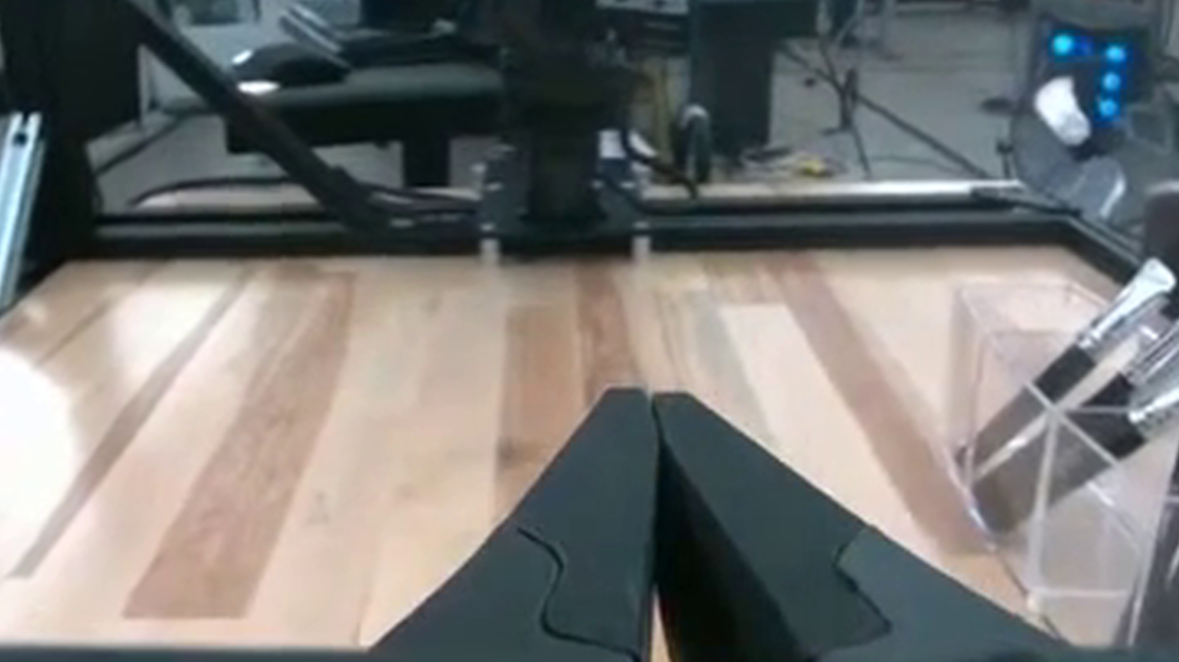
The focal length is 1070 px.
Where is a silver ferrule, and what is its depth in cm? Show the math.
Position in the image: (1151, 286)
Opposite edges: (1090, 352), (1167, 267)
Span in pixels = √((1167 − 1090)² + (352 − 267)²) = 115 px
True span ≈ 4.4 cm
Distance = focal length × true span ÷ span in pixels = 1070 × 4.4 ÷ 115 = 40.9 cm
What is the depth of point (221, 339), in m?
0.62
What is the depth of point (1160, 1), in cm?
383.6
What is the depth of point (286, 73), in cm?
101.9
